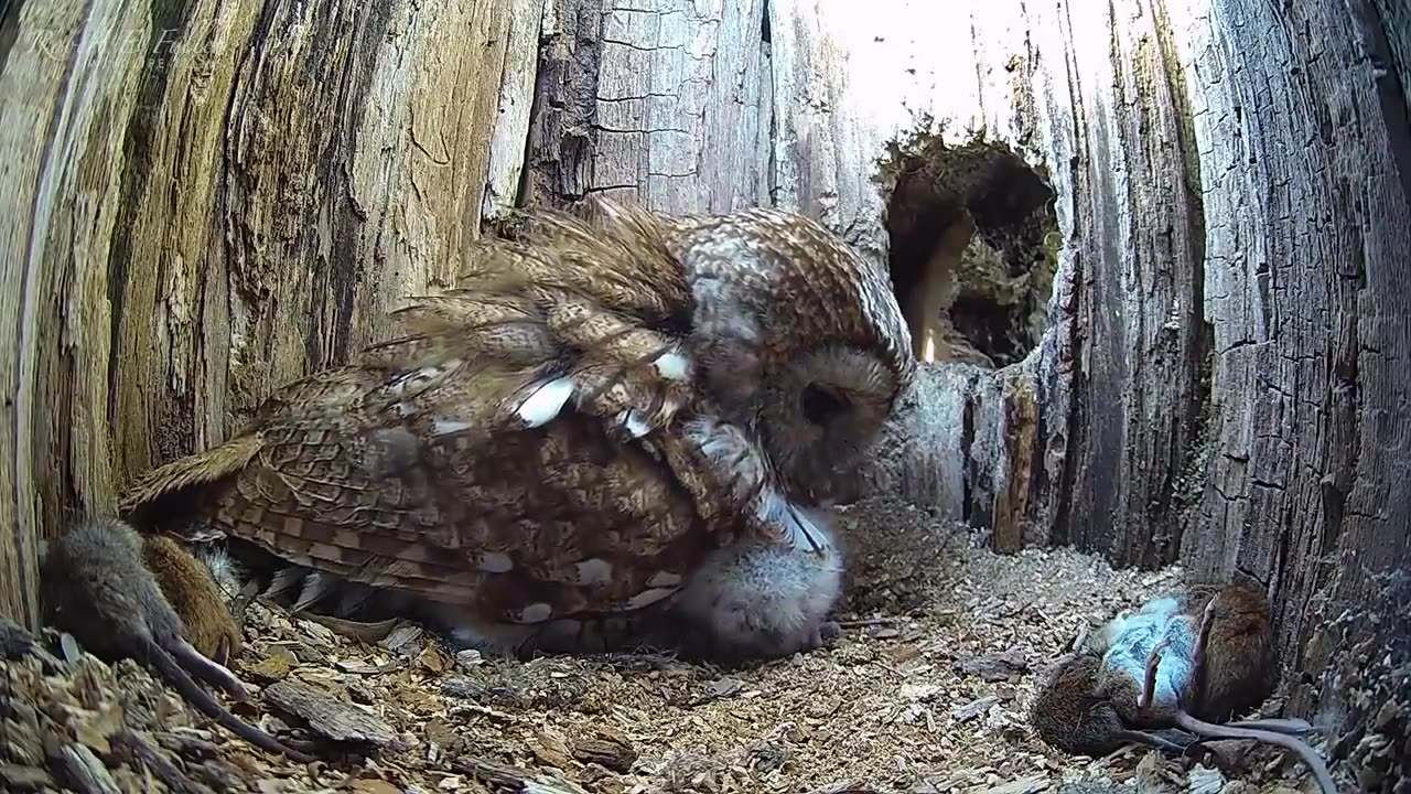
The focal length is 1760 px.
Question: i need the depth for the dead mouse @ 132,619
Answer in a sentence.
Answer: The photo places the dead mouse @ 132,619 at a depth of 63.7 centimeters.

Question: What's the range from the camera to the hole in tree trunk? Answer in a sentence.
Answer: The hole in tree trunk is at a depth of 105.4 centimeters.

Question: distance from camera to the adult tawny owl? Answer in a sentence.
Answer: From where the picture was taken, the adult tawny owl is about 84.0 centimeters away.

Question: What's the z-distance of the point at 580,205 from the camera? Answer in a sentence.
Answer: The camera is separated from the point at 580,205 by 92.9 centimeters.

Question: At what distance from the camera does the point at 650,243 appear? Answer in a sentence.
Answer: In this image, the depth of the point at 650,243 is roughly 91.0 centimeters.

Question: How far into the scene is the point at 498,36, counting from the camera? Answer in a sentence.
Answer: The estimated depth of the point at 498,36 from the camera is 86.0 centimeters.

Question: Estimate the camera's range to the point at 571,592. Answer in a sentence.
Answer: The camera's distance to the point at 571,592 comes out to 83.3 centimeters.

